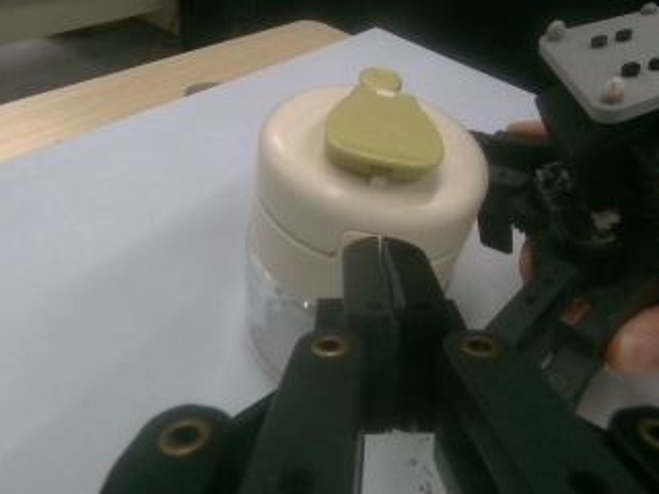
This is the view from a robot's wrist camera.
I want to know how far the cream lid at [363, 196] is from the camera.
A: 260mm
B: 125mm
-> B
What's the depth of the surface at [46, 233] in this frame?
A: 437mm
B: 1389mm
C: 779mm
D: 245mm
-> D
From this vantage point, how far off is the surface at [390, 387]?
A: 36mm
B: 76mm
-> B
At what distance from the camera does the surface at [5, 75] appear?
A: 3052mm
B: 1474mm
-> B
